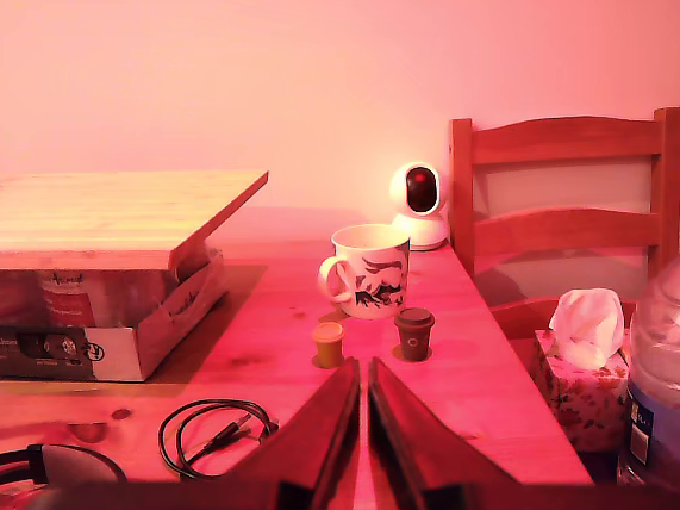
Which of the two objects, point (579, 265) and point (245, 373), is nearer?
point (245, 373)

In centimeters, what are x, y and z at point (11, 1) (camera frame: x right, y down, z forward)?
(-42.4, -32.7, 71.1)

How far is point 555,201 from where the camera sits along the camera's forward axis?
87.6 cm

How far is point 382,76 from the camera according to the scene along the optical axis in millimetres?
778

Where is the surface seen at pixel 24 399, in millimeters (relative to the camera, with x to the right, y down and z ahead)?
(-254, 117, 445)

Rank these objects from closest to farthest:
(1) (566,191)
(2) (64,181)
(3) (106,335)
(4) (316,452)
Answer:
(4) (316,452)
(3) (106,335)
(2) (64,181)
(1) (566,191)

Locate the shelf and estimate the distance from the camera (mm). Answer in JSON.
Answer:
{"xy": [83, 217], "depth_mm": 441}

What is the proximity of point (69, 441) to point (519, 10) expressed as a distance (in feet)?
2.45

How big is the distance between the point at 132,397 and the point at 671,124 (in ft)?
2.69

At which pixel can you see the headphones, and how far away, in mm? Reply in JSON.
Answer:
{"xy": [67, 464], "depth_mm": 355}

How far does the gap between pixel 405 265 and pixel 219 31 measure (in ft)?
1.40

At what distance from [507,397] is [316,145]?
0.50 meters

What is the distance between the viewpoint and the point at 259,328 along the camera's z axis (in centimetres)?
54.3

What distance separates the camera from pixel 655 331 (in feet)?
1.78

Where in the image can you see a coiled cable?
(211,429)

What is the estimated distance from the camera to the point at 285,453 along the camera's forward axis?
86 millimetres

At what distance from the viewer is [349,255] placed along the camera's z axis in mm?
545

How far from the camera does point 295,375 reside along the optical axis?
461 mm

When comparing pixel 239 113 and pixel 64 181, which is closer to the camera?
pixel 64 181

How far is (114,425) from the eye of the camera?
0.41m
